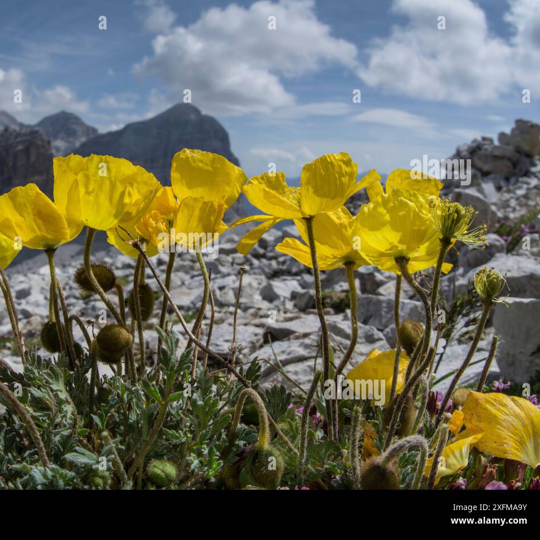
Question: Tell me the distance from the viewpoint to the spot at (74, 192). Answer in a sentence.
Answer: From the viewpoint of this photo, the spot at (74, 192) is 9.2 inches away.

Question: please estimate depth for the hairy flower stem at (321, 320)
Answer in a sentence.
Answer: The z-distance from the camera to the hairy flower stem at (321, 320) is 9.1 inches.

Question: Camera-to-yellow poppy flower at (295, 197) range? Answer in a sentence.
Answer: The distance from the camera to the yellow poppy flower at (295, 197) is 9.6 inches.

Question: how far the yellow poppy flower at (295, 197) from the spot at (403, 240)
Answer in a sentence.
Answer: distance from the yellow poppy flower at (295, 197) to the spot at (403, 240) is roughly 1.5 inches

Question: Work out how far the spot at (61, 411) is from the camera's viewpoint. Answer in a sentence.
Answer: Relative to the camera, the spot at (61, 411) sits at a depth of 9.0 inches.

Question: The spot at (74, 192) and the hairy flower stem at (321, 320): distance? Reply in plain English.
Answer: Straight-line distance, the spot at (74, 192) to the hairy flower stem at (321, 320): 3.3 inches.

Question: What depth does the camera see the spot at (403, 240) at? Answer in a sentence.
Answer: Seen from the camera, the spot at (403, 240) lies at a depth of 8.9 inches.

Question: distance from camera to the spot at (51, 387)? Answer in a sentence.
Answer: Measured from the camera, the spot at (51, 387) is 9.1 inches away.

